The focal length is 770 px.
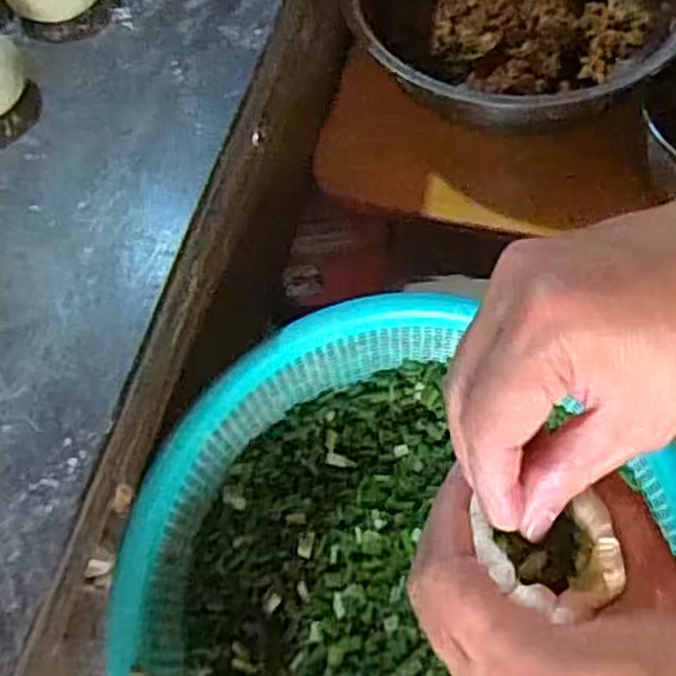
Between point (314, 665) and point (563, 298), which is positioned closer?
point (563, 298)

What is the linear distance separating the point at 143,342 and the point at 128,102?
0.518 feet

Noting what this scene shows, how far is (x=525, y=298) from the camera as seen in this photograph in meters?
0.228

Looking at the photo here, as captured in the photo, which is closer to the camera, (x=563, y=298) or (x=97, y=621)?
(x=563, y=298)

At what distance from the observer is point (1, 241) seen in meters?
0.403

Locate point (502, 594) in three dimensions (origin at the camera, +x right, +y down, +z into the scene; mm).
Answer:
(55, 80, 266)

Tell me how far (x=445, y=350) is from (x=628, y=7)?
0.381 meters

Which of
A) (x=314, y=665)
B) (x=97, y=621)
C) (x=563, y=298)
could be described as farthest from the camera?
(x=97, y=621)

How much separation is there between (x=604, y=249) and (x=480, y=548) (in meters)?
0.111

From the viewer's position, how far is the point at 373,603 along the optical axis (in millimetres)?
450

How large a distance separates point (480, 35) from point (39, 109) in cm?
36.6

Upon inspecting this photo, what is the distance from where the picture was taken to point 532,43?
24.39 inches

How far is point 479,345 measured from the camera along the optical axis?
9.86 inches

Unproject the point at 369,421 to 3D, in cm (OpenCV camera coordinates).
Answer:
(2.2, 4.7, 49.3)

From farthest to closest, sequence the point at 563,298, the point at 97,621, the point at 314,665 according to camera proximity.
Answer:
the point at 97,621 > the point at 314,665 > the point at 563,298

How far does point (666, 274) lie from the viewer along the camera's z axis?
0.224 metres

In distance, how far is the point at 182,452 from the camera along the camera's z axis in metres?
0.435

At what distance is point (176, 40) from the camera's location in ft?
1.511

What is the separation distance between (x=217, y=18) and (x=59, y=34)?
10.1cm

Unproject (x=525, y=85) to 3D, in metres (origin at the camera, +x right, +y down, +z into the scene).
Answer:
(0.161, -0.215, 0.618)

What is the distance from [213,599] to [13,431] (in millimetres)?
155

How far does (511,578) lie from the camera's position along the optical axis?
27.2 cm
